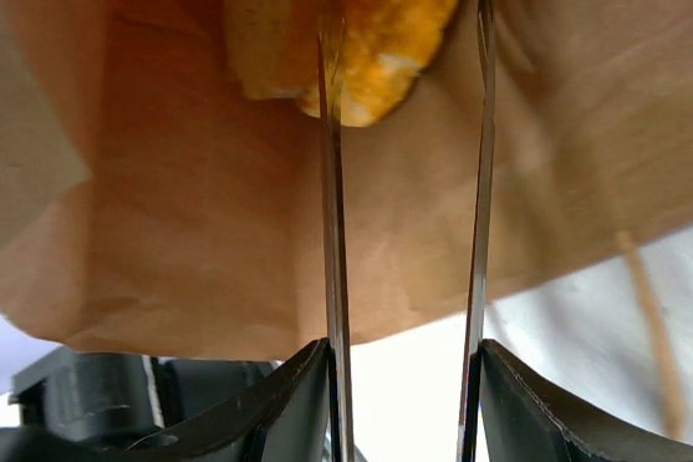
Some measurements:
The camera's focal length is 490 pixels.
Do you know how far the fingertips are from the paper bag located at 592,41?
(a) 8.0 inches
(b) 5.3 inches
Answer: (b)
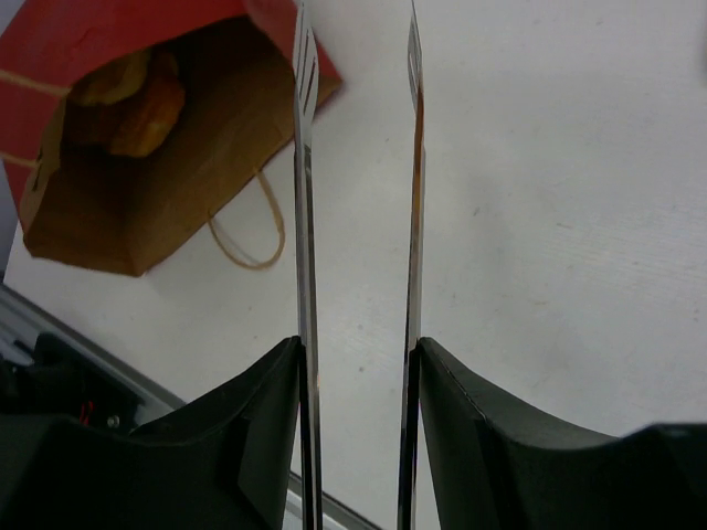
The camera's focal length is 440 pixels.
Do you know how far the fingertips are from the bread located at 118,80?
(a) 16.3 inches
(b) 10.9 inches
(c) 24.4 inches
Answer: (a)
